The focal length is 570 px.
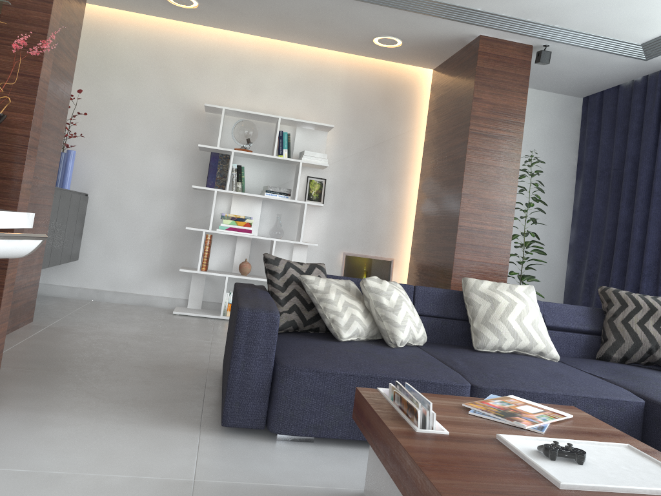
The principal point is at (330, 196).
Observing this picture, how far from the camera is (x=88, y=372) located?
282 cm

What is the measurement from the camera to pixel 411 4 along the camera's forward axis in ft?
13.4

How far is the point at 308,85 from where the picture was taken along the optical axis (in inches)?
213

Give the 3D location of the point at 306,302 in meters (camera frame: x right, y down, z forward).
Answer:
(-0.13, 0.55, 2.96)

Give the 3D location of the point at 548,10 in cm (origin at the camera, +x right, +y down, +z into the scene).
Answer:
(149, -128, 391)

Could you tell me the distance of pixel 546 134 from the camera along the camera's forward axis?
18.7 feet

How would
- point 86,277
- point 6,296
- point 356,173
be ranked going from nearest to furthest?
point 6,296, point 86,277, point 356,173

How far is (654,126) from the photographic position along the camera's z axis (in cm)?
473

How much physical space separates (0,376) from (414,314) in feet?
6.57

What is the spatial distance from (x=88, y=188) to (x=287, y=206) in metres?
1.76

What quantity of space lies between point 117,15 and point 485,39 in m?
3.22

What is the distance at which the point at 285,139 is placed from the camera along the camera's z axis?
5126mm

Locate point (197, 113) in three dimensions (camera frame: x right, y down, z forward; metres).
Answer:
(-1.21, -0.76, 5.21)

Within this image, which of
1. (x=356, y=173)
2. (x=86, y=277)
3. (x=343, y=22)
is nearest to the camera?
(x=343, y=22)

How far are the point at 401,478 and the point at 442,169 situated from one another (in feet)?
12.2

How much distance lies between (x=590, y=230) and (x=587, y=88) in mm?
1362

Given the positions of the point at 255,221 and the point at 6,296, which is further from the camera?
the point at 255,221

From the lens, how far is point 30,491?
5.27 ft

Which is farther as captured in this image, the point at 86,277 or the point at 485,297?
the point at 86,277

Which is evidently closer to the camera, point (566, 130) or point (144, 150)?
point (144, 150)

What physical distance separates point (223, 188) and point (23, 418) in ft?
9.85

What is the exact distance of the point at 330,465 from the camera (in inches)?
81.4

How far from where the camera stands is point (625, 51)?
4.42 meters
